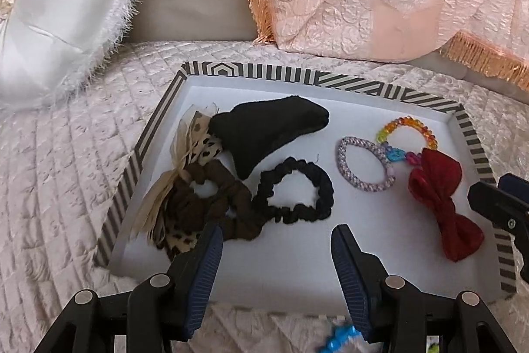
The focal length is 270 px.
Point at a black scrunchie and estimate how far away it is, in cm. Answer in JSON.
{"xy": [311, 170], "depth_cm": 21.0}
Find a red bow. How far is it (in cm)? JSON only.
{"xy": [431, 184], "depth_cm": 19.0}
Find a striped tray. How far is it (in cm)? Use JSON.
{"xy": [391, 225], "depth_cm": 19.4}
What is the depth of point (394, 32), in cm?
29.4
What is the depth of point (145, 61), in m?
0.317
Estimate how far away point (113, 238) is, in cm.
15.7
